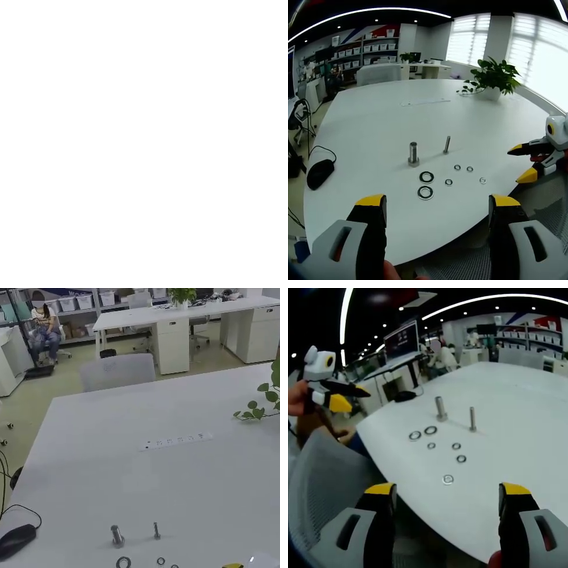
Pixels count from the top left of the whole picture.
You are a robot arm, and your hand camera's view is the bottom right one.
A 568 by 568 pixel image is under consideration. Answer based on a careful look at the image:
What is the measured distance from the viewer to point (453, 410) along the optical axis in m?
0.377

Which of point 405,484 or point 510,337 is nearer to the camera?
point 405,484

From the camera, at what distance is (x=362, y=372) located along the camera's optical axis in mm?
4005

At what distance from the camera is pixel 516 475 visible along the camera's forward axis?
16.0 cm

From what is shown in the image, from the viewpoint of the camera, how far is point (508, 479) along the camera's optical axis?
16.1 cm

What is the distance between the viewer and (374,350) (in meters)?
3.920

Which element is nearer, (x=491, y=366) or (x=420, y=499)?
(x=420, y=499)

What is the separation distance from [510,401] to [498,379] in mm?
255

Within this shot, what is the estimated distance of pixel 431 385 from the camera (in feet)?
2.144

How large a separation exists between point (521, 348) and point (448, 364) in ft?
11.087

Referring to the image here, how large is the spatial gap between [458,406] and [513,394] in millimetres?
224

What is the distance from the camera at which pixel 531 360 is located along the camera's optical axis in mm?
643

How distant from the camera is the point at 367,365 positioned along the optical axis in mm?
3995

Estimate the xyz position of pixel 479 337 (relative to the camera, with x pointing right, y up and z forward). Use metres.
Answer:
(1.539, 2.923, 2.927)

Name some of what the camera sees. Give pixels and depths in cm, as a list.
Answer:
- large upright bolt (440, 409): 33.1 cm
- thin small upright bolt (472, 418): 26.5 cm

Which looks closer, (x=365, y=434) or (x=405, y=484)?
(x=405, y=484)

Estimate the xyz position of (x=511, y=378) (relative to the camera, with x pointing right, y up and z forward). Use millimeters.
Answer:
(443, 279, 522)

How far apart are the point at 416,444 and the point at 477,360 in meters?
3.644
